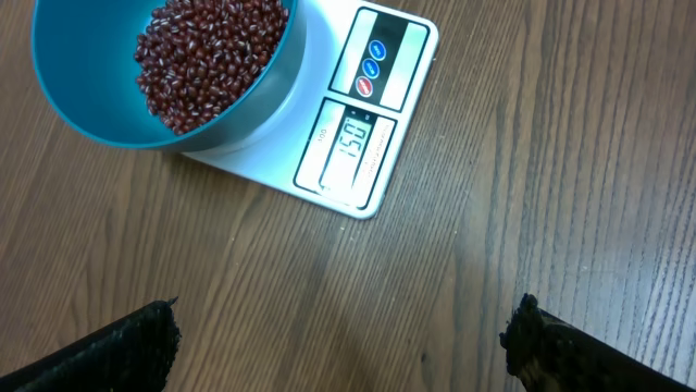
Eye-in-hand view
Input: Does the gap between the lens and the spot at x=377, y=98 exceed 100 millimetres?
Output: Yes
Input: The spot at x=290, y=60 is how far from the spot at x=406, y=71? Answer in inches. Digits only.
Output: 3.7
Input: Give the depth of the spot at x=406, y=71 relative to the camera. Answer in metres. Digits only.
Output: 0.252
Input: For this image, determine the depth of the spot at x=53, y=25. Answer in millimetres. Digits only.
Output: 216
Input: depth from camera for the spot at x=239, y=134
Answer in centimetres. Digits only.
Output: 21.6
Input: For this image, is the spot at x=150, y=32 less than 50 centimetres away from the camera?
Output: Yes
